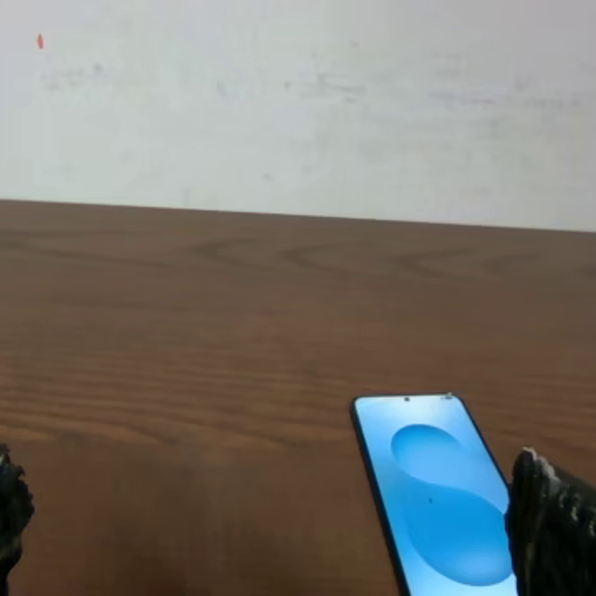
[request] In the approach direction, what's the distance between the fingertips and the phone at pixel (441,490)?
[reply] 14.7 cm.
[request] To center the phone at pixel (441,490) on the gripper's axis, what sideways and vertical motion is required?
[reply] Right 9.2 cm, then down 15.2 cm.
